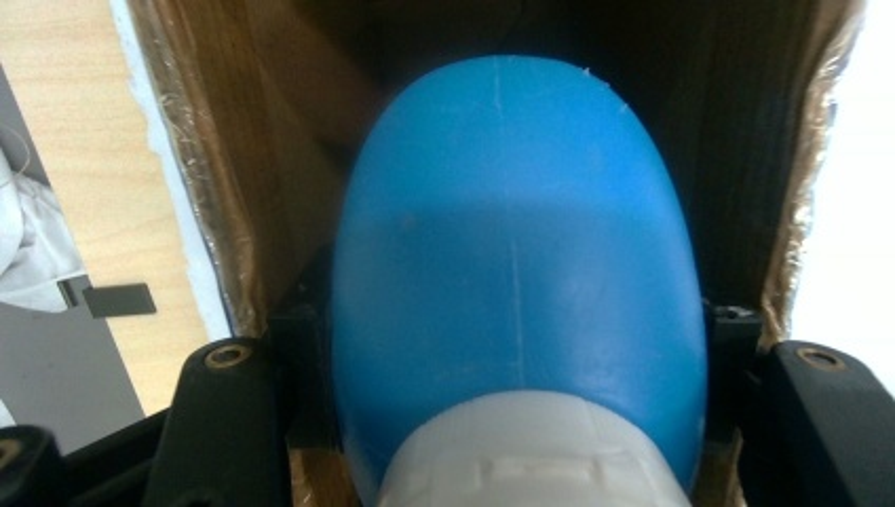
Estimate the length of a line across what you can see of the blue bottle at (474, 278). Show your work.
Actual span ≈ 5.9 cm
Endpoints: (333, 286), (694, 266)
Span in pixels = sqrt((694 - 333)^2 + (286 - 266)^2) = 362 px
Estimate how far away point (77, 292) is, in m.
0.322
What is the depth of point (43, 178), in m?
0.953
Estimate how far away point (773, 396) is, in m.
0.067
